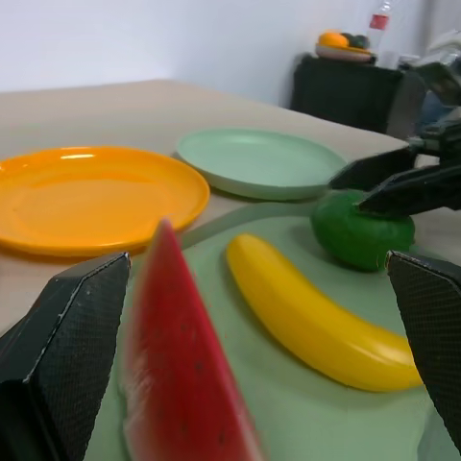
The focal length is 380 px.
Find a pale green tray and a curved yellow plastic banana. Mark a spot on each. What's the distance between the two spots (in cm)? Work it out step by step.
Pale green tray: pixel (311, 418), depth ≈ 17.5 cm
Curved yellow plastic banana: pixel (360, 354), depth ≈ 17.8 cm
Difference across the image ≈ 3.7 cm
Depth difference = 17.8 - 17.5 = 0.3 cm
Total distance = √(difference across the image² + depth difference²) = √(3.7² + 0.3²) = 3.7 cm
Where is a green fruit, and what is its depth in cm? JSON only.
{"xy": [360, 239], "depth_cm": 25.5}
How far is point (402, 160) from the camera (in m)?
0.305
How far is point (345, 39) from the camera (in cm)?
115.5
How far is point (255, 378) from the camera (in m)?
0.192
